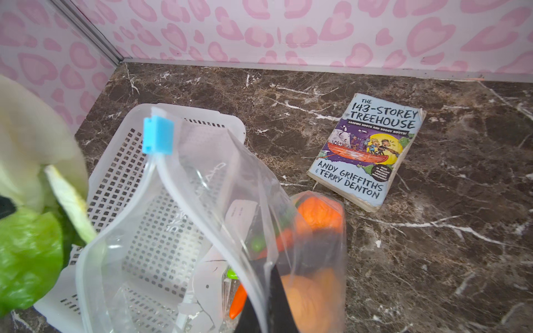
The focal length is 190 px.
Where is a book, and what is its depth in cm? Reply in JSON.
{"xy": [361, 155], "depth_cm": 34.1}
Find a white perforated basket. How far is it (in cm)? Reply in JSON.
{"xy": [58, 305], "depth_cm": 27.5}
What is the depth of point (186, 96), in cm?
51.6
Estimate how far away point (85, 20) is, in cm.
55.2
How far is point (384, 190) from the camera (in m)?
0.307
